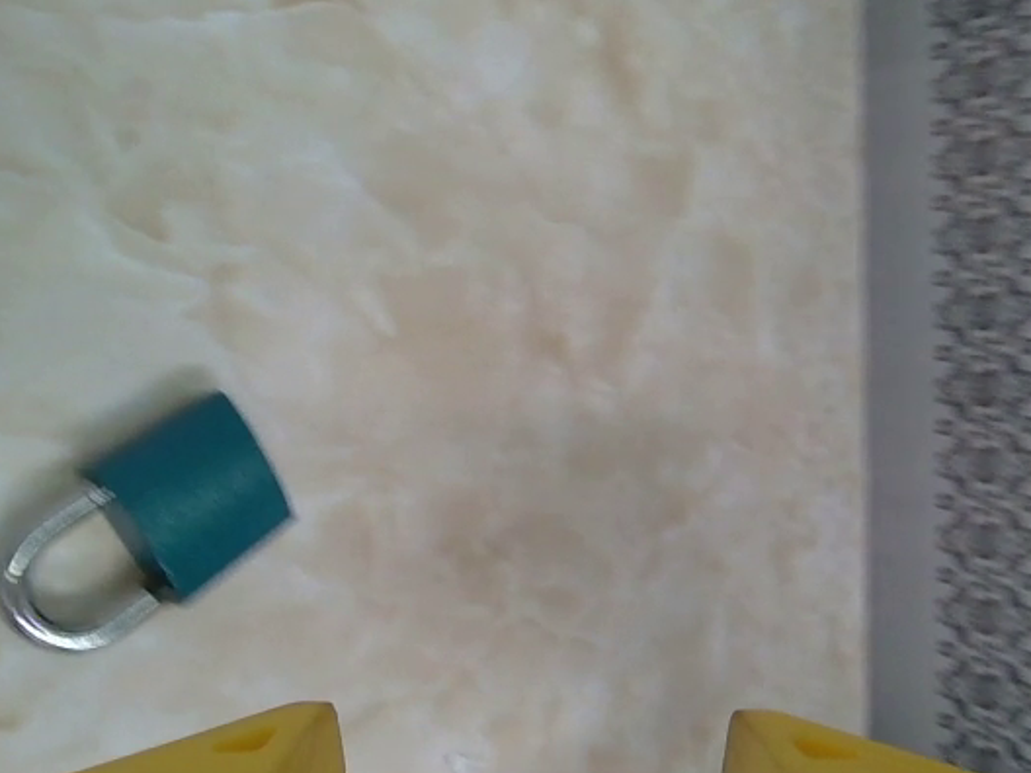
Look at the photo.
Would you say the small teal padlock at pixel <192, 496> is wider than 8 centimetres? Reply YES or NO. NO.
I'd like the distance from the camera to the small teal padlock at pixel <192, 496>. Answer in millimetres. 170
